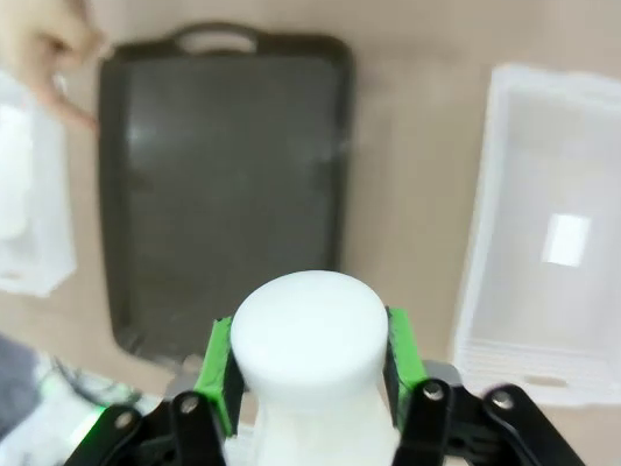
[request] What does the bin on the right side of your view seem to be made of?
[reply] It seems to be made of pale, translucent plastic.
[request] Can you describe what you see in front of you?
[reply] My gripper, with green pads on its fingers, is holding a white object with a rounded top over a beige surface. Below are a dark rectangular tray with a handle slot and a pale plastic bin to the right, with another pale container partly visible on the left. A person's hand reaches in at the upper left, and some cables and a grey item show in the lower left corner.
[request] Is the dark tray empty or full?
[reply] It looks empty.
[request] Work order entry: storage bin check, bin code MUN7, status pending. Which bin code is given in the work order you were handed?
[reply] The bin code is MUN7.
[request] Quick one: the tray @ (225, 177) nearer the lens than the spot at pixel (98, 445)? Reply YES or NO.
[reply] NO
